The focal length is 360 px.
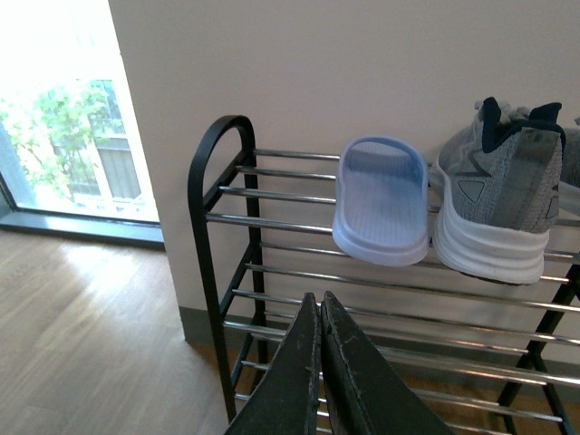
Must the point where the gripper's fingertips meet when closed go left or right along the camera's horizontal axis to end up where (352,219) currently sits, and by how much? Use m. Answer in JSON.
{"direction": "right", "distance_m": 0.047}

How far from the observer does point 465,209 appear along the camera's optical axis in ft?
0.900

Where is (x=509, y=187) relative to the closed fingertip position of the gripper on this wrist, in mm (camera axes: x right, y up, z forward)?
(142, 46, 145)

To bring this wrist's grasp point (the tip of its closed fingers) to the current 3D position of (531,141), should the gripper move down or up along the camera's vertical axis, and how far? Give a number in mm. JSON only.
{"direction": "up", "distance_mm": 73}

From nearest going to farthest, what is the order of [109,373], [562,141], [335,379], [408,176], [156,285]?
1. [335,379]
2. [562,141]
3. [408,176]
4. [109,373]
5. [156,285]

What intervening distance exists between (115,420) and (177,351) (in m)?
0.186

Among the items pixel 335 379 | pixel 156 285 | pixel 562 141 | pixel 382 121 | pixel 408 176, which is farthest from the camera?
pixel 156 285

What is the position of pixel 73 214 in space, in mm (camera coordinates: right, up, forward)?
(-828, 29, 1371)

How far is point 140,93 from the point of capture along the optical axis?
53.9 cm

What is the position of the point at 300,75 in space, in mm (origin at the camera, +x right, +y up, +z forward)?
(14, 197, 486)

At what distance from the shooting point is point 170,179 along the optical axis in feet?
2.006

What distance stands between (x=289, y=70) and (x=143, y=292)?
812 millimetres

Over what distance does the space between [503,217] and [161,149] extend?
50.2 centimetres

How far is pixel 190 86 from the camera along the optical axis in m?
0.519

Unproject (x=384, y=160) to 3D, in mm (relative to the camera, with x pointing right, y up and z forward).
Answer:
(110, 71, 419)

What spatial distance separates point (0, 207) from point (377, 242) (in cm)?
160.2

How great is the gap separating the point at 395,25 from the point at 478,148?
233 mm

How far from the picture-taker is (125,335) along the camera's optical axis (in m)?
0.905

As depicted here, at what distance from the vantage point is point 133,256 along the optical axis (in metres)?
1.187

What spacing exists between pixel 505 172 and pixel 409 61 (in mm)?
270

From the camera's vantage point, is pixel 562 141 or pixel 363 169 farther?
pixel 363 169

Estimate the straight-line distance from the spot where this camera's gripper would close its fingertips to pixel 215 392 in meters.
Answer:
0.770

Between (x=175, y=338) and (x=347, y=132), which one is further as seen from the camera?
(x=175, y=338)

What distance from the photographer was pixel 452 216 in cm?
28.8

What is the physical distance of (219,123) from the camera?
1.350 ft

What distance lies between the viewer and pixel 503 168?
9.71 inches

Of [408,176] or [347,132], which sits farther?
[347,132]
